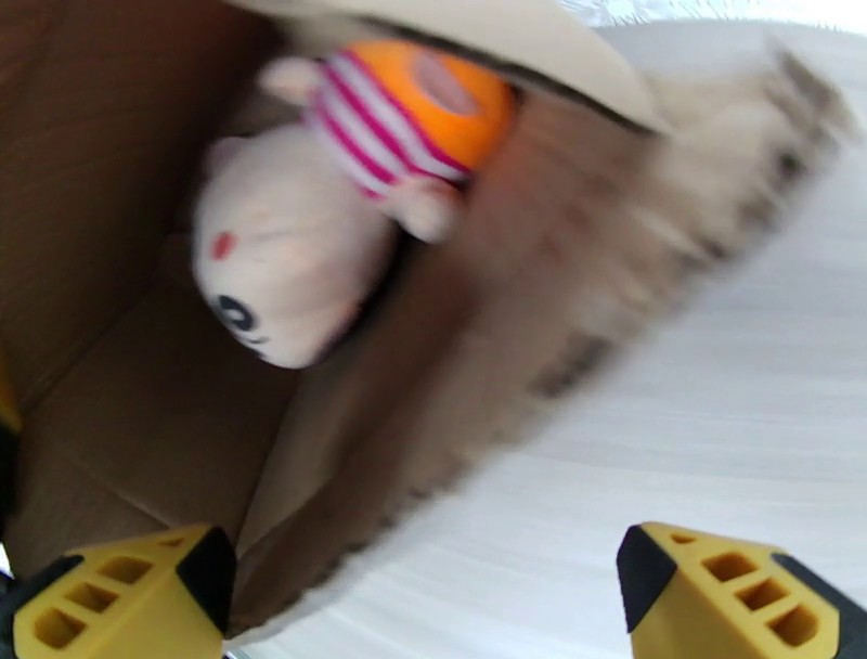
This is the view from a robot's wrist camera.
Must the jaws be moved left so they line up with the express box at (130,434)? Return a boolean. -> True
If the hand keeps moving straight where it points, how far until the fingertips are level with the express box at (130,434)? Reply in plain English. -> Ignoring sideways offset, the express box at (130,434) is ahead of the fingertips along the tool axis by 9.2 cm.
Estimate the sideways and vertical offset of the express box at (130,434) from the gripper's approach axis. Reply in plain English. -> Aligning the claw with the express box at (130,434) in the gripper frame takes 15.9 cm left and 5.2 cm down.
